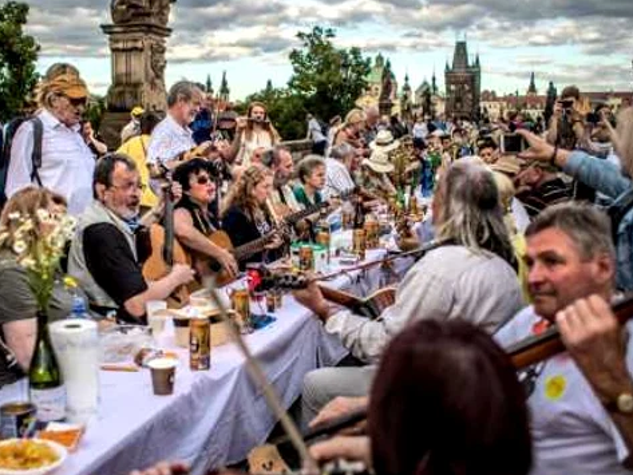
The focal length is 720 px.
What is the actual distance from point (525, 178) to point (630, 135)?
344 cm

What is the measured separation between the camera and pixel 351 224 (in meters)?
7.37

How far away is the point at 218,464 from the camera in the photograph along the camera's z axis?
10.2ft

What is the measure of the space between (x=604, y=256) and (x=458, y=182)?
3.79 feet

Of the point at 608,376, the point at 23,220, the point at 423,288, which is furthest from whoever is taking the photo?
the point at 423,288

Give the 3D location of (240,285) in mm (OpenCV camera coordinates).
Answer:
(-455, 287, 4290)

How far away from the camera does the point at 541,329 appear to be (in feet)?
8.11

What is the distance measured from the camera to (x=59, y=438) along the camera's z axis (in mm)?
2207

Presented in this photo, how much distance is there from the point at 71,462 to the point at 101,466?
99 mm

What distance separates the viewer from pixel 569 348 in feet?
5.46

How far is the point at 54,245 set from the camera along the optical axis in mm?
2419

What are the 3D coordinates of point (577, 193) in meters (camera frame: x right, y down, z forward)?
(2.23, -0.38, 6.43)

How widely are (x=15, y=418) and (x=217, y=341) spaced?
122cm

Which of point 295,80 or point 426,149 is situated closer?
point 426,149

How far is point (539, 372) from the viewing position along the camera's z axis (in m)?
2.21

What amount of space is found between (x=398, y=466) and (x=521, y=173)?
18.7 feet

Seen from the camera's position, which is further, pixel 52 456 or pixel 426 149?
pixel 426 149

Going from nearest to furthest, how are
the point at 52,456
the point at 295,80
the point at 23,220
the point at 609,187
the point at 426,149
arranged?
the point at 52,456
the point at 23,220
the point at 609,187
the point at 426,149
the point at 295,80

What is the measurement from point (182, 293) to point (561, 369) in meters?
2.68

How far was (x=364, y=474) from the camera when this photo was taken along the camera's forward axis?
1.42m

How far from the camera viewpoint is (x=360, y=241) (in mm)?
5843

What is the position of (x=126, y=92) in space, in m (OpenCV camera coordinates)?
(-3.31, -2.52, 12.47)

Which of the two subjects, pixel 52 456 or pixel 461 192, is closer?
pixel 52 456
